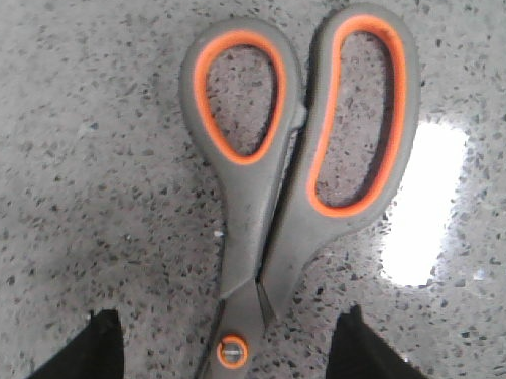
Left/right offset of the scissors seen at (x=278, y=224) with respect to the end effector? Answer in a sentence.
Measured left/right from the fingertips, the scissors seen at (x=278, y=224) sits 2cm right.
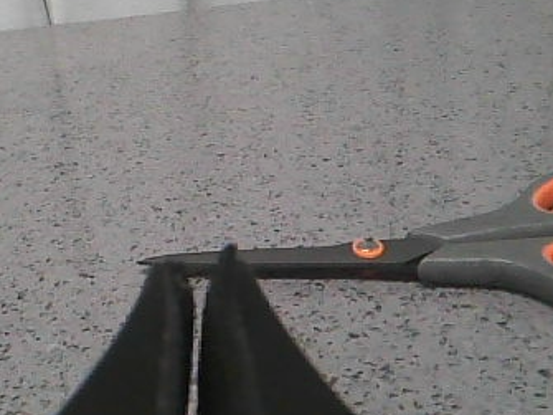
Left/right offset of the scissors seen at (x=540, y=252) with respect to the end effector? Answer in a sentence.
Measured left/right from the fingertips, the scissors seen at (x=540, y=252) sits 11cm right.
